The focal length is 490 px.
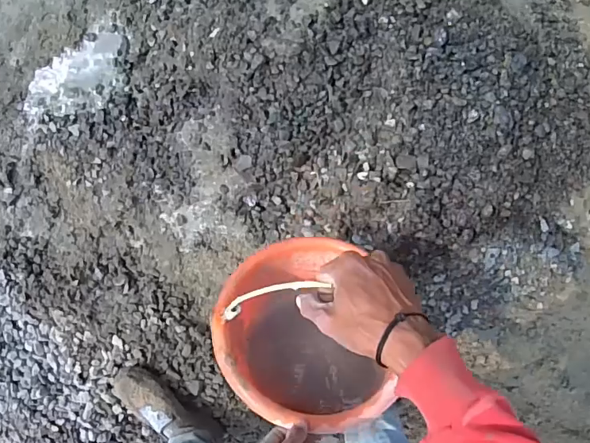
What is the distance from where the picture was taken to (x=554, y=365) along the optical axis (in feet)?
3.546

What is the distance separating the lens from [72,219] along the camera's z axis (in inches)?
43.08

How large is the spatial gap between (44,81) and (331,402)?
968mm

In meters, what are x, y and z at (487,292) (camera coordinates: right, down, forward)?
(0.412, 0.138, 0.978)

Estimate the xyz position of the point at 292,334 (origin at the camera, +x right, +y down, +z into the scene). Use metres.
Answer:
(-0.003, 0.177, 0.754)

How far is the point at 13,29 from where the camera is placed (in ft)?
3.336

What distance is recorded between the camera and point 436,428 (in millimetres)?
333

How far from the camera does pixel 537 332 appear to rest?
3.455ft

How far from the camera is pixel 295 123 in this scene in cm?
85.9

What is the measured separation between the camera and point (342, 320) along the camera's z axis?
0.399 m

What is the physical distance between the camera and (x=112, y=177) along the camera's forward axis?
1054mm

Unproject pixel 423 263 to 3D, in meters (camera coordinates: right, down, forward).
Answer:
(0.253, 0.076, 0.938)

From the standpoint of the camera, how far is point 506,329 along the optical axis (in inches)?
40.94
